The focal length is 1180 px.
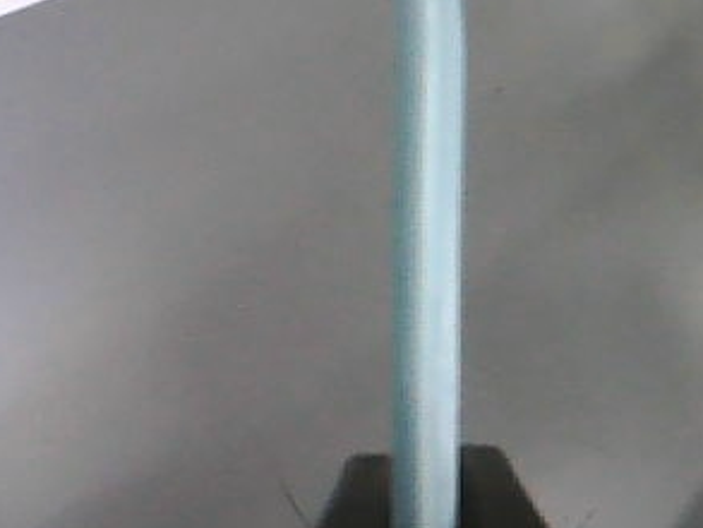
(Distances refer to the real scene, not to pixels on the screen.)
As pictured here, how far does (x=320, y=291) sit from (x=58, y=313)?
316 millimetres

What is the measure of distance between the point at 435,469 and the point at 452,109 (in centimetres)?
3.2

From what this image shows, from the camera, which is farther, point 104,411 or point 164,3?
point 164,3

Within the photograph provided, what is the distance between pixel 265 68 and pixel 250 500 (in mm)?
475

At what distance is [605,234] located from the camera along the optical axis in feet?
5.601

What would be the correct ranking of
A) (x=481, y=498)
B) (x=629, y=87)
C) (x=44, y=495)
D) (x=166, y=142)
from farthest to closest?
(x=629, y=87), (x=166, y=142), (x=44, y=495), (x=481, y=498)

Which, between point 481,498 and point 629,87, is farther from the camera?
point 629,87

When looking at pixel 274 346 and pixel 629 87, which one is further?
pixel 629 87

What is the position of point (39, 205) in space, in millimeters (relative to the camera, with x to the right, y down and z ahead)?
(-292, -55, 1132)

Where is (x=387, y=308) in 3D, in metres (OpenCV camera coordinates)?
(0.043, 0.054, 1.434)

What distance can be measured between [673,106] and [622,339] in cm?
41.9

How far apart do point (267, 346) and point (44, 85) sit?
35.2 centimetres

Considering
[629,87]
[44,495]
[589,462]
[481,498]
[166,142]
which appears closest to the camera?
[481,498]

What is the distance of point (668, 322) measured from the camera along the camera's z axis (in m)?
1.778

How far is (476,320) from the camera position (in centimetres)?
152.3

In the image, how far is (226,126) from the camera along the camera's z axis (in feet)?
4.221

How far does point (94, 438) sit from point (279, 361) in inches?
8.97

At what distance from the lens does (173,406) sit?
3.907 feet

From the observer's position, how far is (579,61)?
1726 millimetres

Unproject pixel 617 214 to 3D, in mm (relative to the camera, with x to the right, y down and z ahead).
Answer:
(393, -72, 1731)

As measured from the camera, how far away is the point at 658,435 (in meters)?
1.726

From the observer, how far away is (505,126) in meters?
1.593

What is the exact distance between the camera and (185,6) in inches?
50.45
